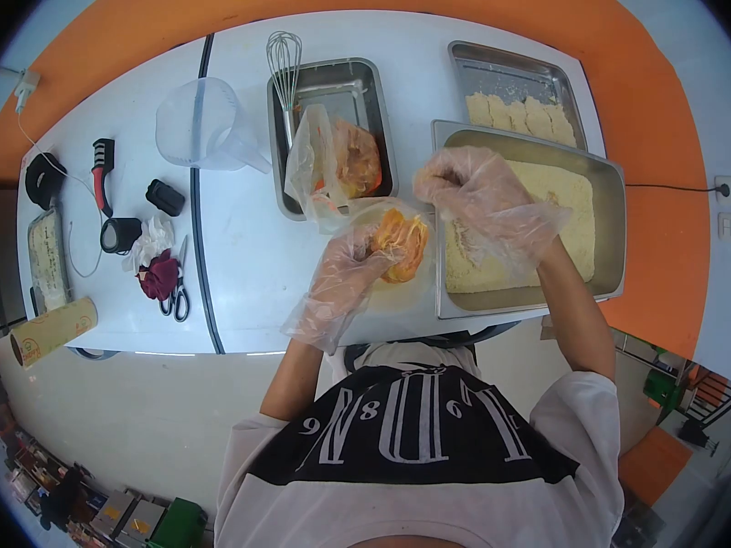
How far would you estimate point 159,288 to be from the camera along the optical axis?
0.491 meters

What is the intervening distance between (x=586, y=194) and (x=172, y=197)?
100.7cm

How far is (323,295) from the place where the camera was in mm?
313

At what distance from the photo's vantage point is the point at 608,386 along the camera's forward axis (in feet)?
0.770

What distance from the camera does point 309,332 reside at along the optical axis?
1.014 feet

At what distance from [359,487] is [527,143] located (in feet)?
1.928

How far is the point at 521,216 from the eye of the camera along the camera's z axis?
0.224 metres

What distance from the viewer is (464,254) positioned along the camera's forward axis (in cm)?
53.2

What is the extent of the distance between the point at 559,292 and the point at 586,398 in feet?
0.464

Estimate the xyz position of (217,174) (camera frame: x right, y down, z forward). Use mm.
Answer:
(-312, -211, 506)

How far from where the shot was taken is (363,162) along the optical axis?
1.478 ft

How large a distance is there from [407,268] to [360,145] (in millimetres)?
242

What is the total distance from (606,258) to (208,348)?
100.6cm

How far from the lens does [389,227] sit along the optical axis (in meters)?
0.303

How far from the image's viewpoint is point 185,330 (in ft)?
1.804

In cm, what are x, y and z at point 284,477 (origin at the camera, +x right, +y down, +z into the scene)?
(-8.8, 21.7, 23.2)

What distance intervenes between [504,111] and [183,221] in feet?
2.490

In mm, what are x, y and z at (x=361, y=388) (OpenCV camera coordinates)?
(-7, 166, 382)
